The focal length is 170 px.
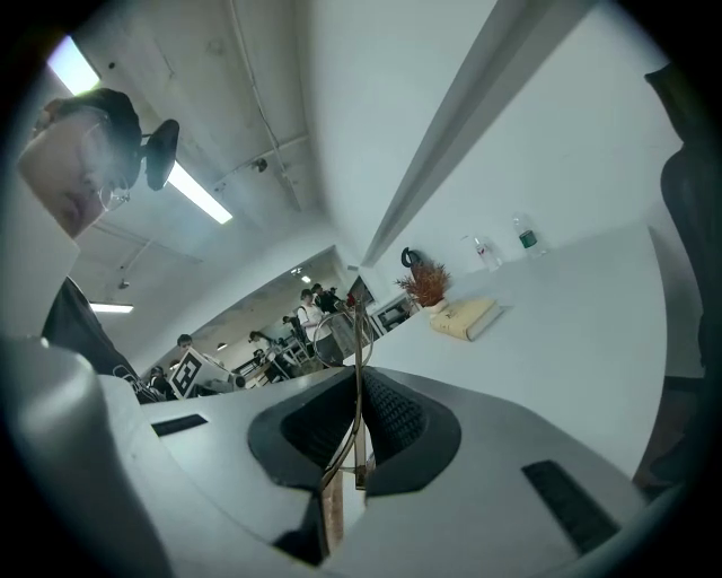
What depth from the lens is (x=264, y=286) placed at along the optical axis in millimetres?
2961

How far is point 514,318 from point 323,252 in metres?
3.139

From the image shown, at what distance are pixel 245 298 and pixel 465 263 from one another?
3.515m

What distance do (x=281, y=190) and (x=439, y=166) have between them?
8.670ft

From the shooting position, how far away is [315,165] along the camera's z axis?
209.6cm

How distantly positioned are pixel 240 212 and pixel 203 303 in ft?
6.595

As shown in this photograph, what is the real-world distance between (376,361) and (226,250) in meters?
3.727

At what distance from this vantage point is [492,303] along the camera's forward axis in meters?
0.440

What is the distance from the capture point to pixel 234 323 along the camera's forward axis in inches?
160.75

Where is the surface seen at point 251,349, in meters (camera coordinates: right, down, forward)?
(-3.056, 1.772, 4.045)

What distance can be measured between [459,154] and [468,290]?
2.252 feet

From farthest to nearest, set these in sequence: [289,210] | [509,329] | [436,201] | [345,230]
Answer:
[289,210]
[345,230]
[436,201]
[509,329]

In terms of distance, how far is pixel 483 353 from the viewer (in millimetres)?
340

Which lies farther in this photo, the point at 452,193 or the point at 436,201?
the point at 436,201

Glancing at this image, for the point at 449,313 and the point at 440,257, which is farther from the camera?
the point at 440,257

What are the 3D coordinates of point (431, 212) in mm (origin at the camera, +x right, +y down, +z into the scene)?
(479, -498, 1071)

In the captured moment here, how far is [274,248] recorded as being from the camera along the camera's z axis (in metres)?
3.018

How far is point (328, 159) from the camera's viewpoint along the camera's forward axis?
5.402 feet

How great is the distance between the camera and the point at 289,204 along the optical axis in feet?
9.700

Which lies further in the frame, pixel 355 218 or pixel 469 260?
pixel 355 218

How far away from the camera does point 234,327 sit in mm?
4069

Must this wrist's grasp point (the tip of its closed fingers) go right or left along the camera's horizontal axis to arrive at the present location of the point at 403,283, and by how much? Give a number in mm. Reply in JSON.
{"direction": "right", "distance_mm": 179}

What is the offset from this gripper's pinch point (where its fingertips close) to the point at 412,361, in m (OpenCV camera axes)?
(0.173, 0.199, 0.413)

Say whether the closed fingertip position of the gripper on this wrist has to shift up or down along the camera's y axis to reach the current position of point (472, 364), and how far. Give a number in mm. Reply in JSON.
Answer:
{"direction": "down", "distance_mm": 132}

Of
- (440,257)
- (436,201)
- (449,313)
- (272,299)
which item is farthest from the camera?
(272,299)

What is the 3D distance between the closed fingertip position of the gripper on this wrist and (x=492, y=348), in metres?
0.402

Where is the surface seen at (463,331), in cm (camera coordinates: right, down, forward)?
(28.8, 13.1, 43.3)
